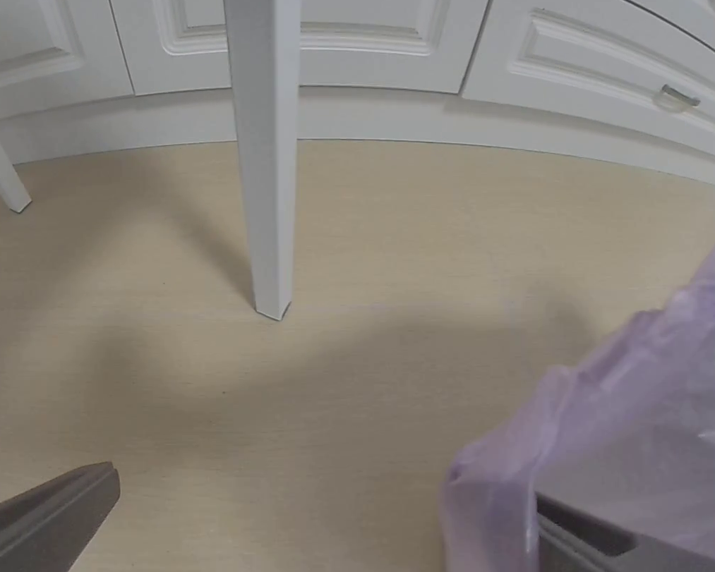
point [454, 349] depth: 342 millimetres
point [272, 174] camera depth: 186 millimetres
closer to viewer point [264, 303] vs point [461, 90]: point [264, 303]
